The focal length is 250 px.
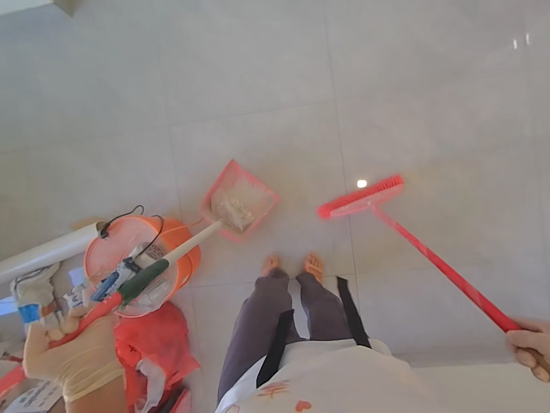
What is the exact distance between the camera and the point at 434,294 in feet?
3.369

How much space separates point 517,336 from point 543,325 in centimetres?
3.8

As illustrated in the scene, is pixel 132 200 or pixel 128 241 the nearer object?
pixel 128 241

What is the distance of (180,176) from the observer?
1.186 m

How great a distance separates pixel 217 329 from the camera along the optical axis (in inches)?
45.98

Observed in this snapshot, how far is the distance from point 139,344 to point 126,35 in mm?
1371

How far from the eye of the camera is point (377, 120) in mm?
1152

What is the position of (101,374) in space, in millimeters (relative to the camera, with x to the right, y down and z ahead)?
(-223, 216, 318)

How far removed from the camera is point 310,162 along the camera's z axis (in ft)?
3.923

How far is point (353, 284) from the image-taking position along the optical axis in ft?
3.725

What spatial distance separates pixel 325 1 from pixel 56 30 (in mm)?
1358

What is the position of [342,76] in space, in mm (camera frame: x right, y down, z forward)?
(311, -602, 1143)

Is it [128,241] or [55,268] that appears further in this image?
[55,268]

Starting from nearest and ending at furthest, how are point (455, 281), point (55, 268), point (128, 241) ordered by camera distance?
point (455, 281), point (128, 241), point (55, 268)

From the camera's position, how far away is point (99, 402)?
30.9cm

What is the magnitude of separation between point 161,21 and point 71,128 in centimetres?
77.0

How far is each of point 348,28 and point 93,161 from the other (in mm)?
1568

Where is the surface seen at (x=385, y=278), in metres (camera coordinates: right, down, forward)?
(0.510, 0.333, 1.139)

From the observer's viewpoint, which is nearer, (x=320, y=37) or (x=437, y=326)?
(x=437, y=326)

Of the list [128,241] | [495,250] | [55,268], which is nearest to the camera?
[128,241]

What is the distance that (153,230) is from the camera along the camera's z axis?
36.97 inches

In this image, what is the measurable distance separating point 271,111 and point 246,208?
1.536ft

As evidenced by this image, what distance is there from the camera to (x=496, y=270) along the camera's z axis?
44.11 inches
